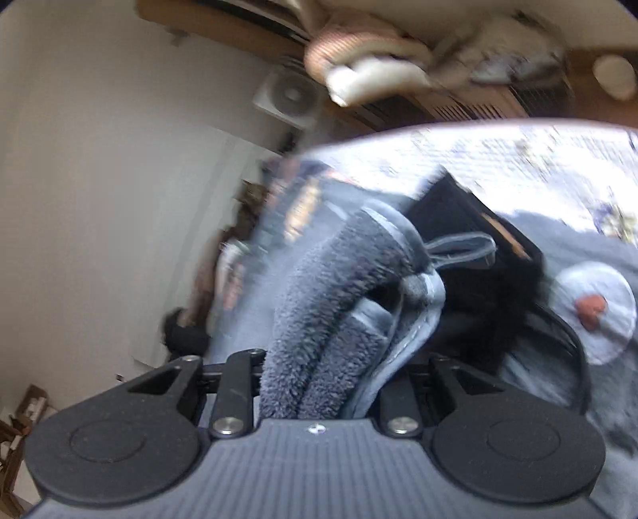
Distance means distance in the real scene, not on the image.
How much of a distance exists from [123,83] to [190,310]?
152.6 centimetres

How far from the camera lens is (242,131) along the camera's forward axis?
157.1 centimetres

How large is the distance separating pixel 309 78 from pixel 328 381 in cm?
162.6

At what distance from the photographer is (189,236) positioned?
1674 millimetres

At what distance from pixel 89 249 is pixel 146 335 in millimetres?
725

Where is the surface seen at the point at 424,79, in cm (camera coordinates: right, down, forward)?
(32.1, -56.5, 71.3)

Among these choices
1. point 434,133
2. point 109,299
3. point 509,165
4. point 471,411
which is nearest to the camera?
point 471,411

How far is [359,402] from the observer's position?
0.08 meters

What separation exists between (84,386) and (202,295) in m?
1.72

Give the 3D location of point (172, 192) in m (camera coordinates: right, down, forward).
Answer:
(-0.873, -0.456, 1.594)

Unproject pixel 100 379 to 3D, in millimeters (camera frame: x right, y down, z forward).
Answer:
(-1814, 928, 1862)

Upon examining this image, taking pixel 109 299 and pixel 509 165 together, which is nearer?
pixel 509 165

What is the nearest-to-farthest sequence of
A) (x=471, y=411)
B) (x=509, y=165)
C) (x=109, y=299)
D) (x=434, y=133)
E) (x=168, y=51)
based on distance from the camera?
(x=471, y=411) → (x=509, y=165) → (x=434, y=133) → (x=168, y=51) → (x=109, y=299)

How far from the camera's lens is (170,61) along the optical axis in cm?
134.0

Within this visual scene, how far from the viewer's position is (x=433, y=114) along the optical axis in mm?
871

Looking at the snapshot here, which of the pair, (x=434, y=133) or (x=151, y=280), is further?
(x=151, y=280)

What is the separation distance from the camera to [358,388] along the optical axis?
78mm

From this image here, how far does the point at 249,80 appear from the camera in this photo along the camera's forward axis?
4.853 feet

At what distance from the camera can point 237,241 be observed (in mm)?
1553

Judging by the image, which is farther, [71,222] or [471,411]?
[71,222]

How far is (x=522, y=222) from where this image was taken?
221mm

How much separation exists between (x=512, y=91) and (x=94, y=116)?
2151 mm

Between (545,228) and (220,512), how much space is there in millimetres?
273
